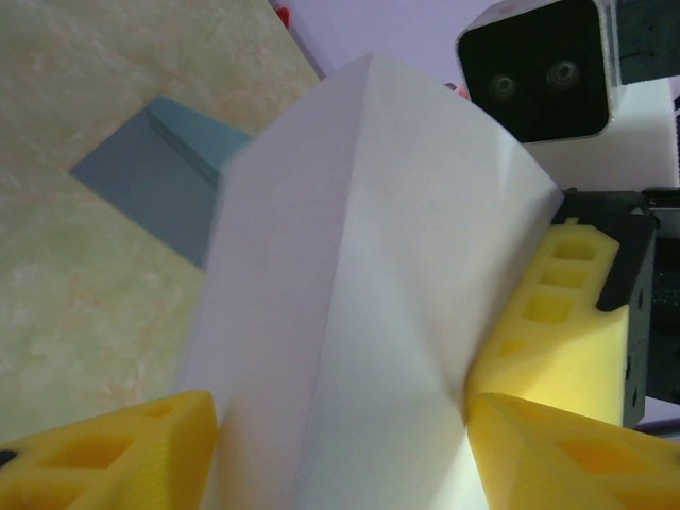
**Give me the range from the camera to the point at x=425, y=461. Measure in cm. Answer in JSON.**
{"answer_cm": 8.6}

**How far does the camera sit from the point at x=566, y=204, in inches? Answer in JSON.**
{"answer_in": 5.0}

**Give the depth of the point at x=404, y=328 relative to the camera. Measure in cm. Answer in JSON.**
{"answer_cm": 8.3}

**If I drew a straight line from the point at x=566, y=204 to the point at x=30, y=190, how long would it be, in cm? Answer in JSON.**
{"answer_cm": 32.0}

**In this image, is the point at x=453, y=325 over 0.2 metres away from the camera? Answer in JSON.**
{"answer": false}

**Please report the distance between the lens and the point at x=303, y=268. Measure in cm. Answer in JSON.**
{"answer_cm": 8.5}

